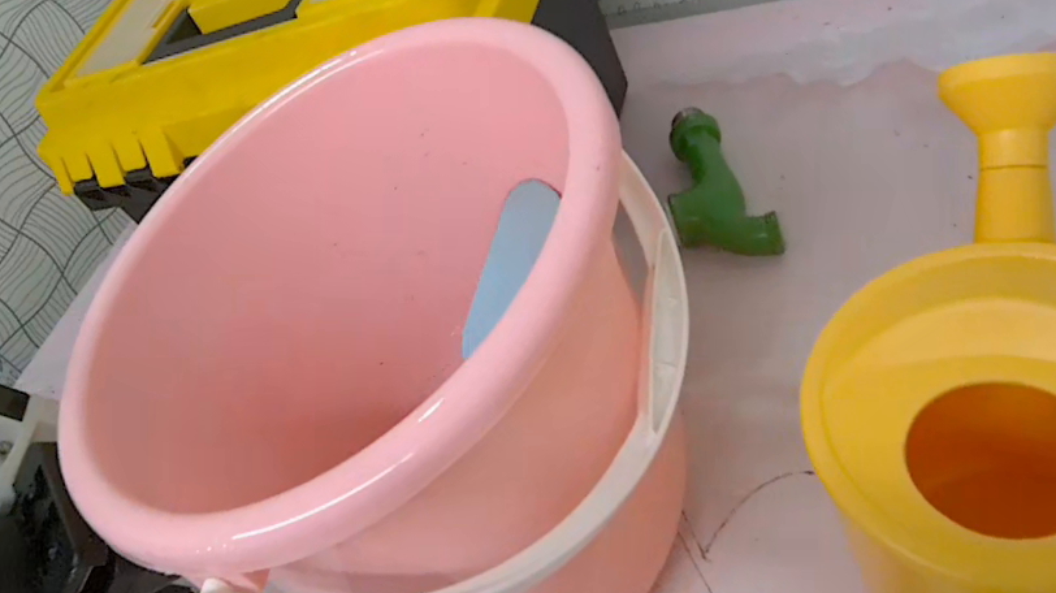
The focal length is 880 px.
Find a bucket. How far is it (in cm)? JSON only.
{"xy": [427, 494], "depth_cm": 24.0}
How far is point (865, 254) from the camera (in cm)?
40.7
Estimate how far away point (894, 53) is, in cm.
47.7
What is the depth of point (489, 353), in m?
0.225
